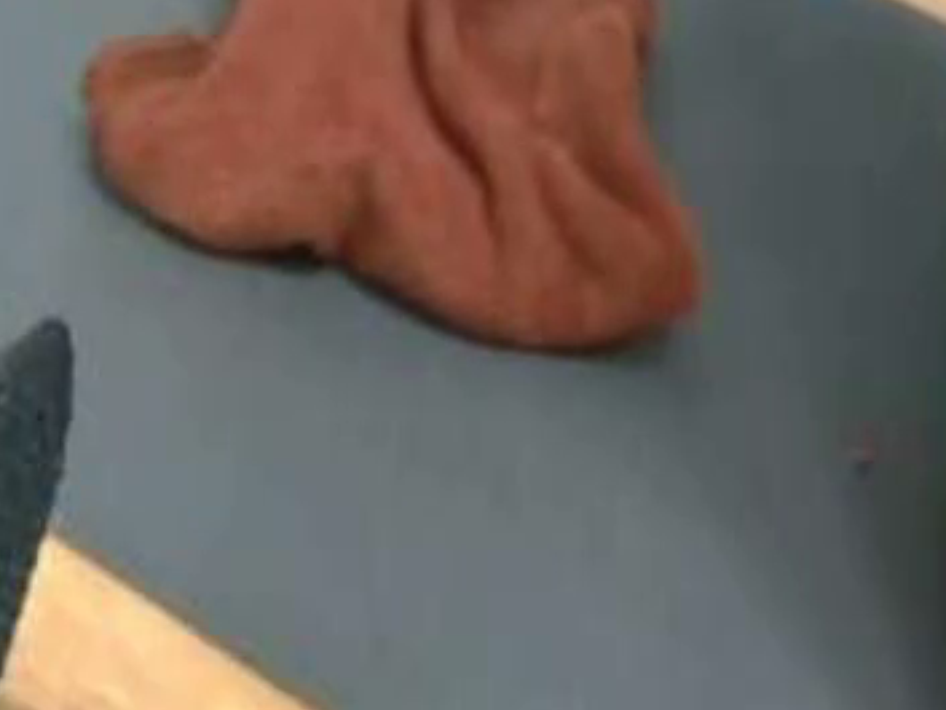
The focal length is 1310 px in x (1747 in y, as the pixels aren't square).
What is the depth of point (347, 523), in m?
0.223
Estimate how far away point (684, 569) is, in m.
0.238
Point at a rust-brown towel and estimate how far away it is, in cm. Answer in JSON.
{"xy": [411, 103], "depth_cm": 28.6}
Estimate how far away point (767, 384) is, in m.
0.289
